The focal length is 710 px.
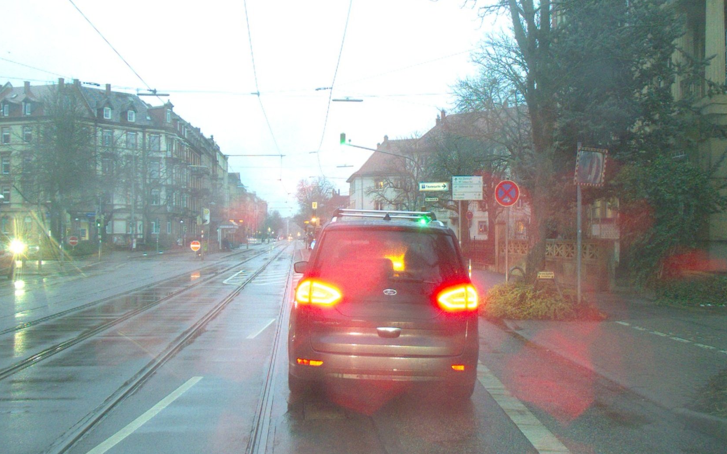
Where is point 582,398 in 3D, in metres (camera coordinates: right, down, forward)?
(2.26, 1.68, 7.25)

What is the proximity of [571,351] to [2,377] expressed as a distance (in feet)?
24.6

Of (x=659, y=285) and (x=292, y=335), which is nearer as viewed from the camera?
(x=292, y=335)

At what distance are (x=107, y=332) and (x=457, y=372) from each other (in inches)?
291

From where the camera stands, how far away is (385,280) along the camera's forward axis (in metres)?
6.17

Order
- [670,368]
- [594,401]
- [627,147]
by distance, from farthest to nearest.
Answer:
[627,147] > [670,368] > [594,401]

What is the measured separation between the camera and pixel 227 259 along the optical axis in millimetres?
46936

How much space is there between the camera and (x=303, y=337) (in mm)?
6116

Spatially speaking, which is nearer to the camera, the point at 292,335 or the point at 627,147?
the point at 292,335

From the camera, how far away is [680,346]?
10.3 meters

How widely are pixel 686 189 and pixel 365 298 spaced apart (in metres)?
12.5

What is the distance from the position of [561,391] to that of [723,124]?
17325mm

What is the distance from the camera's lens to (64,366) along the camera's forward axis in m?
8.50

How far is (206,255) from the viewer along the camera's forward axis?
46.7 m

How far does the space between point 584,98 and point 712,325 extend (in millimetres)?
11000

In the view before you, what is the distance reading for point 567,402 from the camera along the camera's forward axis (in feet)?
23.0

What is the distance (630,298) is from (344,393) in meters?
13.4

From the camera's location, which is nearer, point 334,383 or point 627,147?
point 334,383

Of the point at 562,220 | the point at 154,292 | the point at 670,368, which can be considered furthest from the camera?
the point at 154,292

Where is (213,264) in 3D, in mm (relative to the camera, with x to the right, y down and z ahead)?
(-9914, 2375, 46675)

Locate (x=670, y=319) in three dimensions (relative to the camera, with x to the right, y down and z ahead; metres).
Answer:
(5.74, 1.64, 13.15)

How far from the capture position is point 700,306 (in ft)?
49.8

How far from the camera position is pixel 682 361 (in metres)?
9.15
